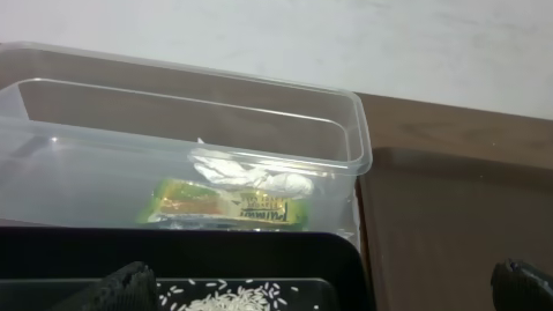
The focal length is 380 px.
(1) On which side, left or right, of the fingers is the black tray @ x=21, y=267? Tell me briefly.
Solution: The answer is left.
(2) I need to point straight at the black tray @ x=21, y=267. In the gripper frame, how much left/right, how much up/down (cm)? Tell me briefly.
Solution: Move 20.5 cm left and 11.2 cm down.
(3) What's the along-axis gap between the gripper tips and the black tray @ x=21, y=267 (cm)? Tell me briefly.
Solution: The black tray @ x=21, y=267: 12.0 cm.
